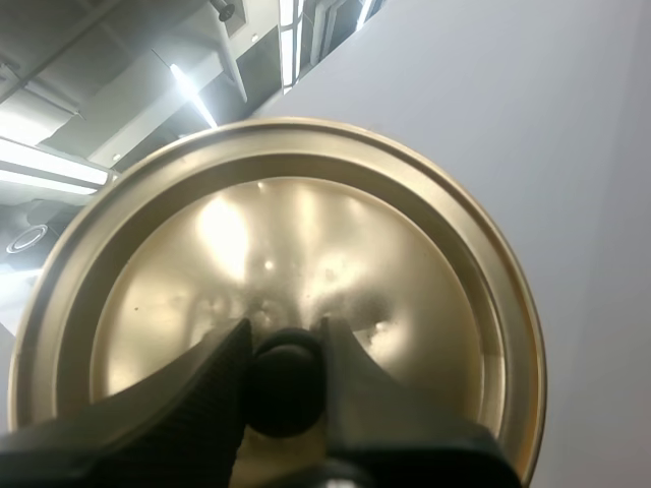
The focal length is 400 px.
Distance, point column 441, row 143 to point column 115, row 50, in m? Answer: 2.34
Say whether point column 115, row 50 sits closer to the lens than point column 441, row 143 does. Answer: No.
Are the camera and point column 124, row 85 separated by more than 5 metres? Answer: No.
Let me know the depth of point column 159, row 133. [m] Answer: 3.22
Any idea how far point column 191, row 18 is from point column 159, row 133, in m? Answer: 1.12
Find the distance between point column 2, row 148 and the camera. [m] Answer: 1.80
What is the direct line distance between point column 124, row 85 and point column 585, row 400, in m? Answer: 2.81
Does point column 585, row 400 appear deeper in the image than point column 191, row 18? Answer: No.
